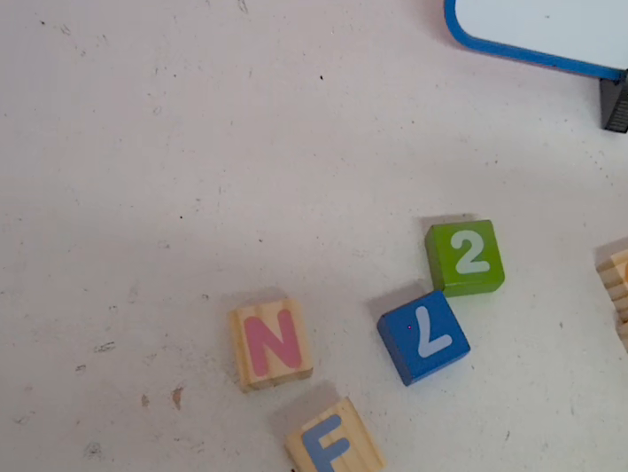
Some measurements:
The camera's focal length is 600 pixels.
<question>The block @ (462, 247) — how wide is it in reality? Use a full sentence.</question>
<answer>In reality, the block @ (462, 247) is 3.3 cm wide.</answer>
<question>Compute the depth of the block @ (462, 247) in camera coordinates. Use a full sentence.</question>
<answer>The block @ (462, 247) lies at roughly 26.9 cm from the camera.</answer>
